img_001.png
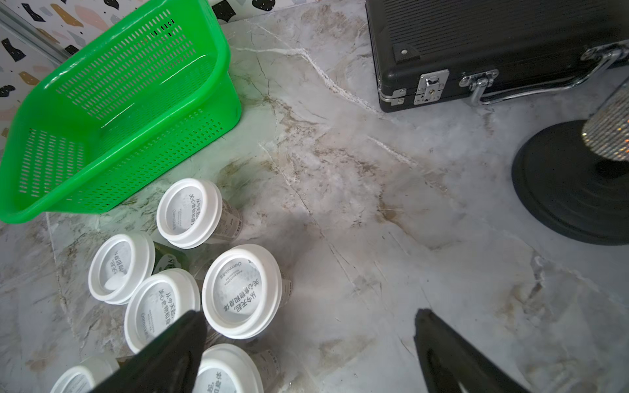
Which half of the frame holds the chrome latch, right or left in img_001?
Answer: Right.
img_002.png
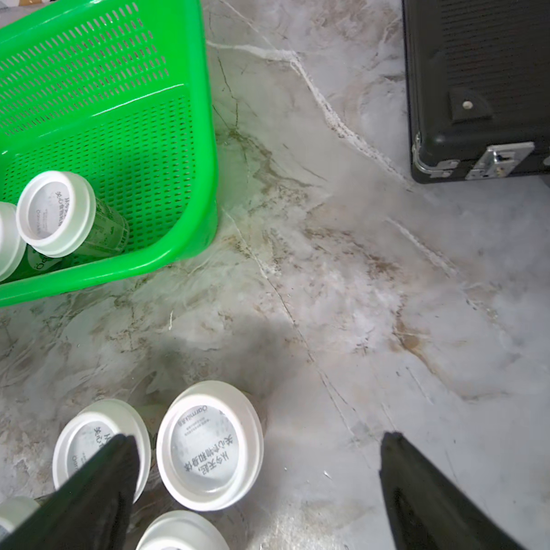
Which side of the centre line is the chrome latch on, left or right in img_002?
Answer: Right.
